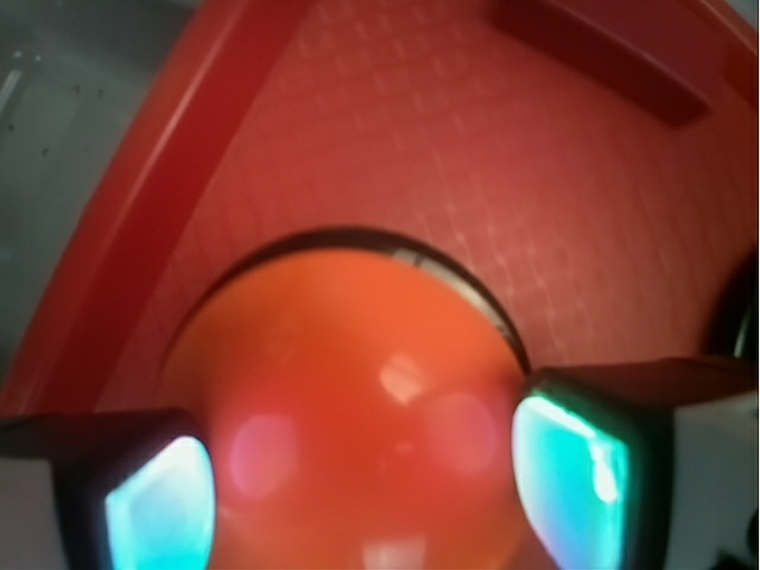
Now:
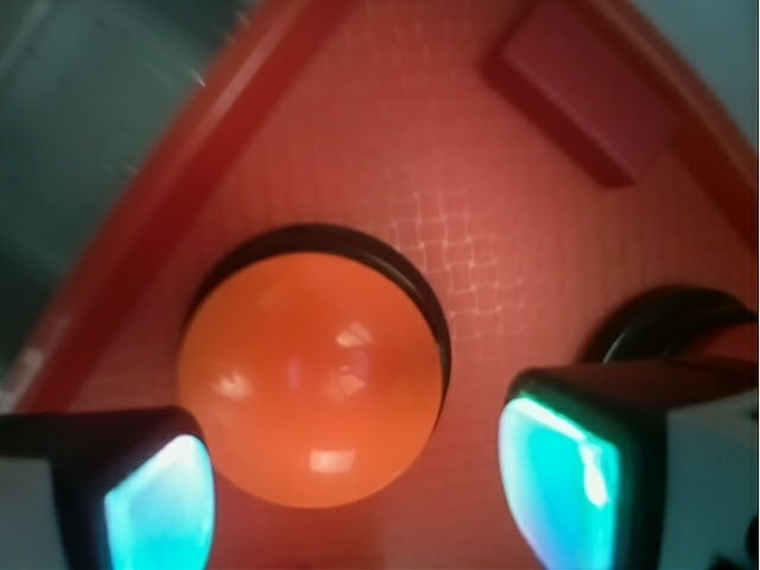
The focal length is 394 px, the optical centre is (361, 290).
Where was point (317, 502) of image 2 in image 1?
out of view
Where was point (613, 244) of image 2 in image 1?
[704, 195]
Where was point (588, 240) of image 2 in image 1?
[673, 195]
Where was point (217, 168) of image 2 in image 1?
[188, 185]
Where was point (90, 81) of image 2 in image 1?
[69, 147]
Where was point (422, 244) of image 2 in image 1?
[461, 236]
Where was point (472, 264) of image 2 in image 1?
[531, 251]
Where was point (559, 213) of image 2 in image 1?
[629, 167]
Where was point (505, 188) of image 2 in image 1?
[552, 148]
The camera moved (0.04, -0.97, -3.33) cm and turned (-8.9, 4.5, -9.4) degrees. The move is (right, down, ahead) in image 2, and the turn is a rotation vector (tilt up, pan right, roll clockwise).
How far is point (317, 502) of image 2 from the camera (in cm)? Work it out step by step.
Match in image 1: out of view, so can't triangulate
Estimated depth ≈ 10.5 cm
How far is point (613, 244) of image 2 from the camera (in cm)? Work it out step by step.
Match in image 1: (704, 195)
Lens distortion: too large to triangulate
Estimated depth ≈ 13.4 cm
